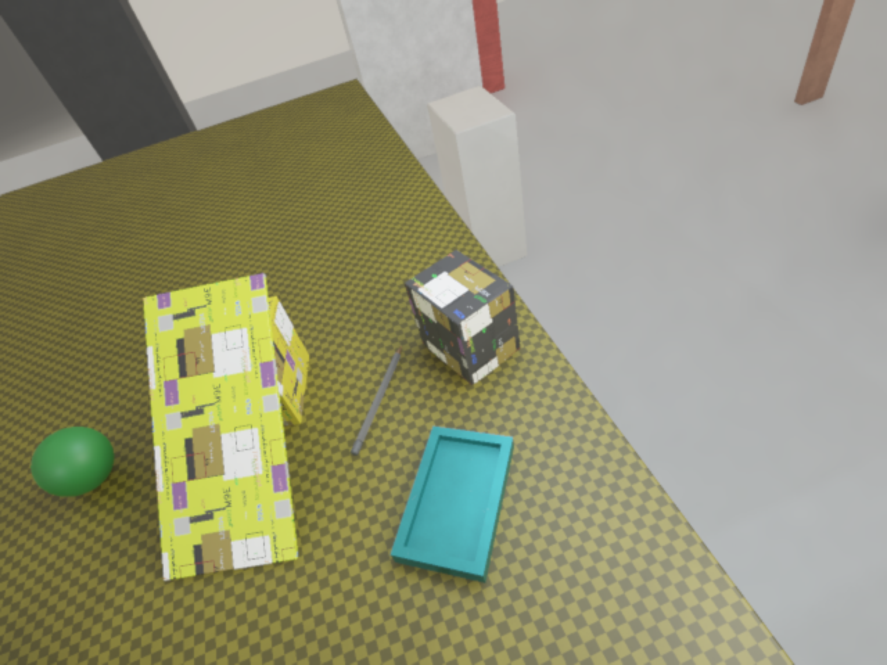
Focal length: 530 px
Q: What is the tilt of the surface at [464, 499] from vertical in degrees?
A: 90°
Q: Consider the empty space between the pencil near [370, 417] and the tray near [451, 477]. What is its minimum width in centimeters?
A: 7cm
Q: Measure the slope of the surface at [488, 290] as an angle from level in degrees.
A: 0°
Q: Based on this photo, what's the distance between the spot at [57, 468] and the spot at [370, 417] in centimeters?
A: 29cm
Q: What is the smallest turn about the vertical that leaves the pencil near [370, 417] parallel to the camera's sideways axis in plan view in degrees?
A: 74°
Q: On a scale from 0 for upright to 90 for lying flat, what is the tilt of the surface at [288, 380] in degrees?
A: 0°
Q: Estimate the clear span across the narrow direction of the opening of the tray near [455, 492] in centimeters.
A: 6cm
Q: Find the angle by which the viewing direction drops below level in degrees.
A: 45°
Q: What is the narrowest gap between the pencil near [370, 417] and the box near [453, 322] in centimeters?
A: 2cm
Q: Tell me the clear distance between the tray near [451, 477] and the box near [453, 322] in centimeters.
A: 6cm
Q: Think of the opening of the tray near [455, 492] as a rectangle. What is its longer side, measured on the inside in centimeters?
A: 10cm
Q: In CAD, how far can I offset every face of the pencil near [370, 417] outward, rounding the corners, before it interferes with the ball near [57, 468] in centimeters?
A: 24cm
